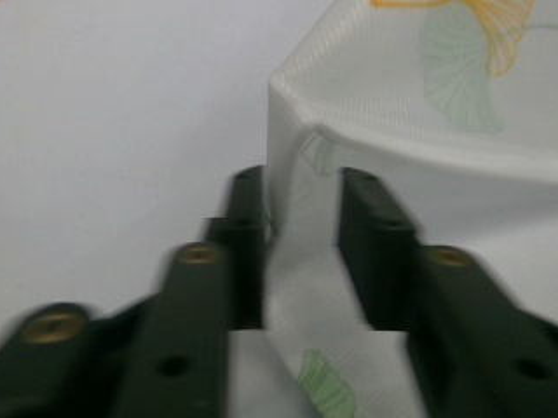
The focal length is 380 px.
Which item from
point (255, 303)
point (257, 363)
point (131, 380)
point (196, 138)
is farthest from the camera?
point (196, 138)

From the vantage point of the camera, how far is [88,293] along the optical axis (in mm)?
139

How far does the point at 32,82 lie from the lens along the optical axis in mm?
187

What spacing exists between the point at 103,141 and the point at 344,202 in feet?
0.39

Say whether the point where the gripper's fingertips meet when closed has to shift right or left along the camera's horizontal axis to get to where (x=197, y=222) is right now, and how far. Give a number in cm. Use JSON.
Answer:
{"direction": "left", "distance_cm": 4.1}

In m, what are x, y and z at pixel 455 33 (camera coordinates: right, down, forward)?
(0.085, -0.085, 0.182)

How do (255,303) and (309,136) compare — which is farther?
(309,136)

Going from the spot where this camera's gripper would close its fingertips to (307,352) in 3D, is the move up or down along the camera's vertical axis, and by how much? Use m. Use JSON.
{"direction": "down", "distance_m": 0.043}

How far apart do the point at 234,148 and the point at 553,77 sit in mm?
153

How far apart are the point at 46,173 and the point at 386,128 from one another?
5.92 inches

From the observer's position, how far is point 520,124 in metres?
0.17

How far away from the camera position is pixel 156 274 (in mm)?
140

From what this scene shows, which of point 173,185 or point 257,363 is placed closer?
point 257,363

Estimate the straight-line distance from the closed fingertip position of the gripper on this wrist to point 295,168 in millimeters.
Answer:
40

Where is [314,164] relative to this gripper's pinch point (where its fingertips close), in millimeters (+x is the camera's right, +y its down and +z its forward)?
(5, -20, 43)

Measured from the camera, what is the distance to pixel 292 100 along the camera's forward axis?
0.15m

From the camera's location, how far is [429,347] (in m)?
0.07

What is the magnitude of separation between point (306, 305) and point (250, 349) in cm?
2.5

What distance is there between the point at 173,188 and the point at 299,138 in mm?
55

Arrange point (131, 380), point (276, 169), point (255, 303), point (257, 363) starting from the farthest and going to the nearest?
point (276, 169), point (257, 363), point (255, 303), point (131, 380)

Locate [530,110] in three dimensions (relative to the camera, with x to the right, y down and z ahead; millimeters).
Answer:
(115, -45, 172)

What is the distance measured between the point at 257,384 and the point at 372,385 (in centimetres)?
3.4

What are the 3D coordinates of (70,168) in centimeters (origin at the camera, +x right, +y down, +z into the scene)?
(-9.1, -1.8, 16.4)

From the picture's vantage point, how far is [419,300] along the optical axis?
0.248 ft

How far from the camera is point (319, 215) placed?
14.6 centimetres

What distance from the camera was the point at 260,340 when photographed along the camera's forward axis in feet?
0.39
